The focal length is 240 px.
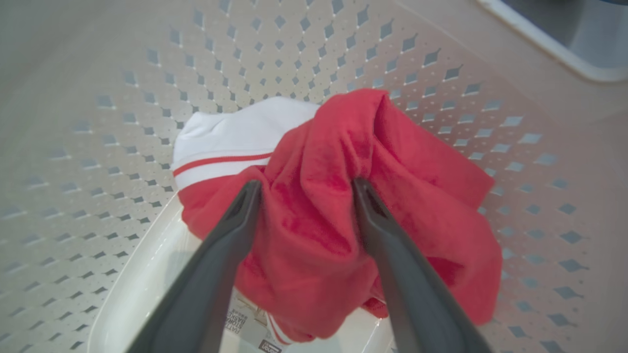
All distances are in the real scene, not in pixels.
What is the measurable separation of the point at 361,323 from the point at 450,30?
189mm

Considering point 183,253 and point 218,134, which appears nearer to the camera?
point 218,134

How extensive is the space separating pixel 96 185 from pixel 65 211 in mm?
16

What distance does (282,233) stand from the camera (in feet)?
0.299

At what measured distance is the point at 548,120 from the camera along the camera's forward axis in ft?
0.324

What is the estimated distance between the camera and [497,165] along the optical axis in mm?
127

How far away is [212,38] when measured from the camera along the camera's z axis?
111 millimetres

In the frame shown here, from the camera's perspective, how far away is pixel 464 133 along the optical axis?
13.1 cm

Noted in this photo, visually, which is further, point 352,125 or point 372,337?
point 372,337

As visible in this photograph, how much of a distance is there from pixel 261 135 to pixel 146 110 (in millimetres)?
59

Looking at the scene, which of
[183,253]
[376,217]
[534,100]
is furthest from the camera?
[183,253]

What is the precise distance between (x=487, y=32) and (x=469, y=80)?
0.076 ft

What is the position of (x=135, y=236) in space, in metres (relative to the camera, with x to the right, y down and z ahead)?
(-0.116, 0.044, 0.152)

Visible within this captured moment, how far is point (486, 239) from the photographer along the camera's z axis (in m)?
0.103

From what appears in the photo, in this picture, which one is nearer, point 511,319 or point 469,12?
point 469,12

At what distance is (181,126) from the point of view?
0.143m

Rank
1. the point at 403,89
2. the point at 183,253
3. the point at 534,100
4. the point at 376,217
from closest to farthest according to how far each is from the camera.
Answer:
the point at 376,217 → the point at 534,100 → the point at 403,89 → the point at 183,253

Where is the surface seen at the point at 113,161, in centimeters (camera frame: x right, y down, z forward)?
(-9.8, -0.3, 11.4)

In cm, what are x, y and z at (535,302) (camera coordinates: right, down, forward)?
(10.5, 6.4, 10.8)

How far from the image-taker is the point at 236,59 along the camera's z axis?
0.128 meters

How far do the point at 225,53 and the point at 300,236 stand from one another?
0.099 m

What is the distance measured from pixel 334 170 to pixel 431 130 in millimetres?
84

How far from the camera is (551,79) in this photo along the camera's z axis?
89mm
